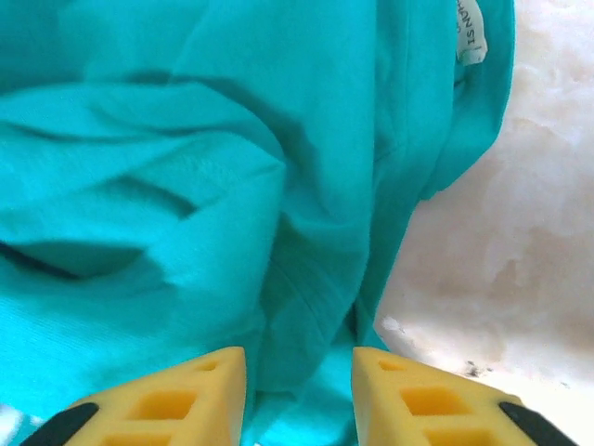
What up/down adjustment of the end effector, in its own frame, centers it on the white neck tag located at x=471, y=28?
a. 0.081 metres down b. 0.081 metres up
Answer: b.
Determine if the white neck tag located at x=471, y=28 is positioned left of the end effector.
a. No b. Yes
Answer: a.
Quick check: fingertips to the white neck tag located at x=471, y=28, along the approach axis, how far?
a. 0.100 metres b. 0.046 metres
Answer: a.
